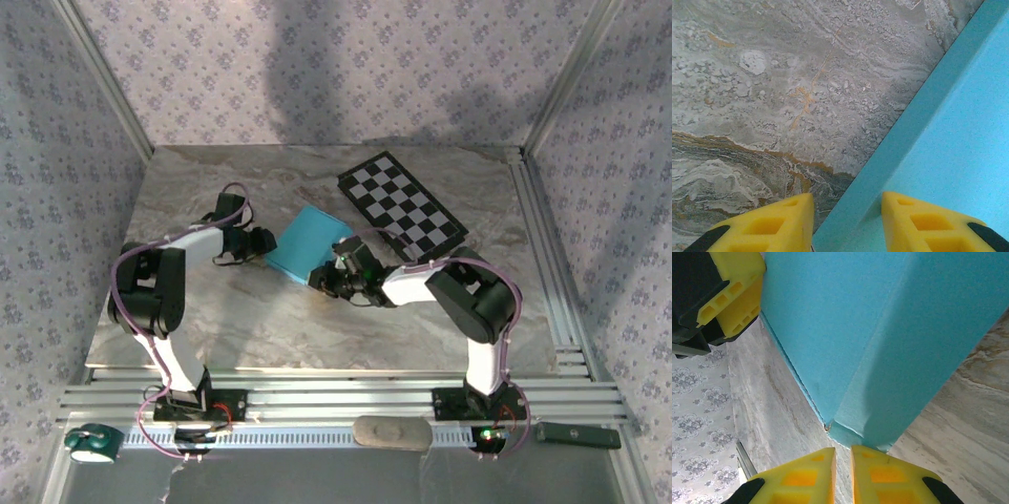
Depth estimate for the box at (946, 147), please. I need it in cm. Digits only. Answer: 11.1
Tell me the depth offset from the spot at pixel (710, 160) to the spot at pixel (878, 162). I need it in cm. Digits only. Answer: 2.4
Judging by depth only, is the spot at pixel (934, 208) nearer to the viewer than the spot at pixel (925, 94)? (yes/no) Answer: yes
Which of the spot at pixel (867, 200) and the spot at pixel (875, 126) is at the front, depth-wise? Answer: spot at pixel (867, 200)
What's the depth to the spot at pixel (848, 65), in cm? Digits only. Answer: 10.7
